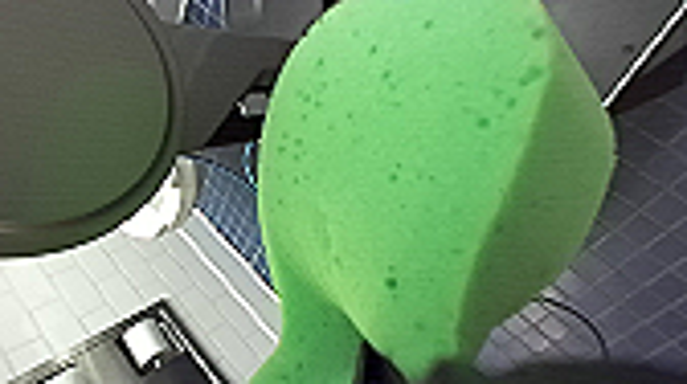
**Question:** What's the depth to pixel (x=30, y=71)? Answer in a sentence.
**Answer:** I'd estimate 0.136 metres.

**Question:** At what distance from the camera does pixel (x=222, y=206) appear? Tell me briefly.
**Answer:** Around 1.257 metres.

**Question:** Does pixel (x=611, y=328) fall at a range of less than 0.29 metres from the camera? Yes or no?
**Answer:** no

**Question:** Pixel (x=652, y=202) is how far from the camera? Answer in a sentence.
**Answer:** The camera is 0.579 metres from pixel (x=652, y=202).

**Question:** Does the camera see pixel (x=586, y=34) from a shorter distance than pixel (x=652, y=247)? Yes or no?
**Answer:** yes

